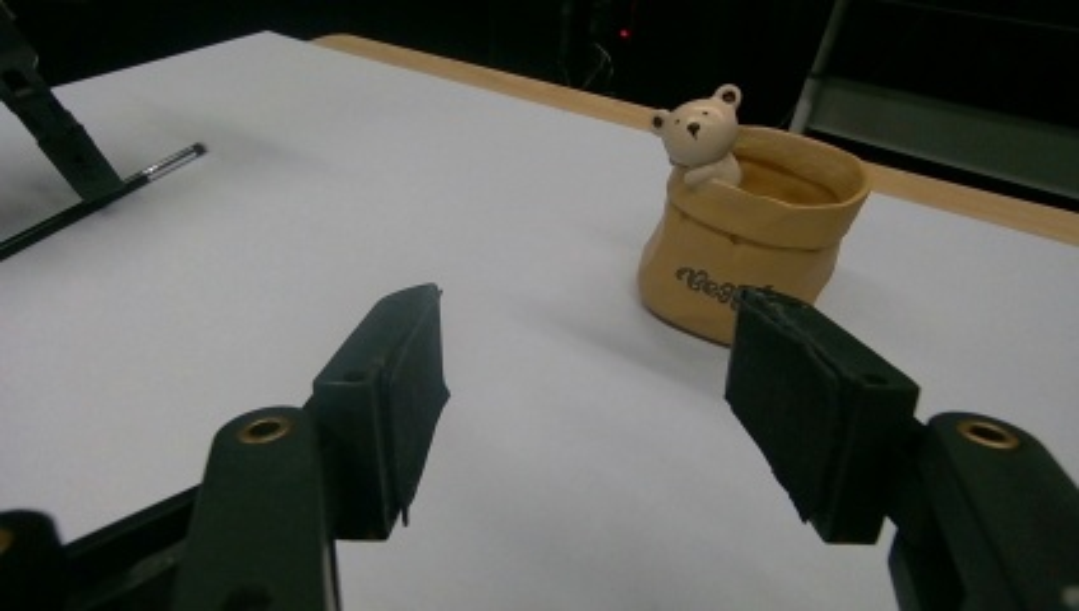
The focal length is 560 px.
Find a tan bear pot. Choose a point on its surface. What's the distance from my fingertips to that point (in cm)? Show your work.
Where the fingertips would meet: at (582, 337), depth ≈ 11.2 cm
Tan bear pot: at (751, 235), depth ≈ 21.2 cm
Ahead = object depth - fingertip depth = 21.2 - 11.2 = 10.0 cm
Right of the fingertips ≈ 7.3 cm
Down from the fingertips ≈ -3.3 cm
Total distance = √(ahead² + right² + down²) = √(10.0² + 7.3² + (-3.3)²) = 12.8 cm
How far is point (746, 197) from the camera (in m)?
0.21
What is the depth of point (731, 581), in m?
0.17
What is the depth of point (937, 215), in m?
0.35
